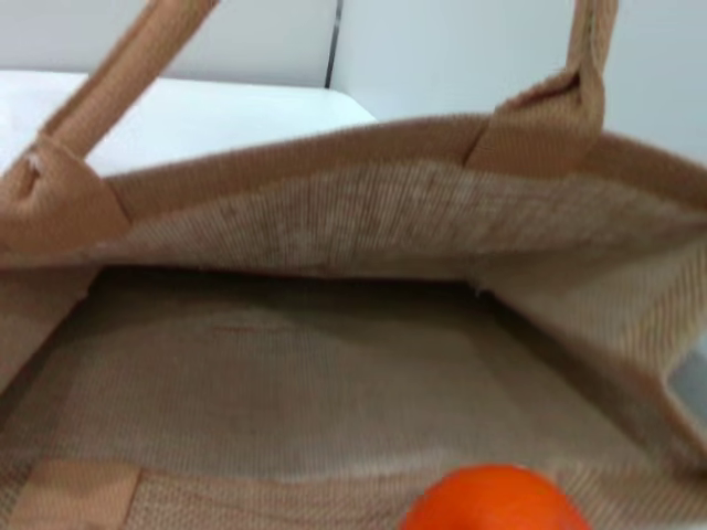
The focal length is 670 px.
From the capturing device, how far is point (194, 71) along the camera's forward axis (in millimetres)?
740

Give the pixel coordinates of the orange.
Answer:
(492, 504)

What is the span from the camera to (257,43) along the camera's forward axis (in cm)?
75.0

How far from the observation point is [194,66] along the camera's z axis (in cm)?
73.7

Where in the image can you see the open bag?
(331, 366)

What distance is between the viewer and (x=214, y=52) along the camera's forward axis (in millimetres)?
737
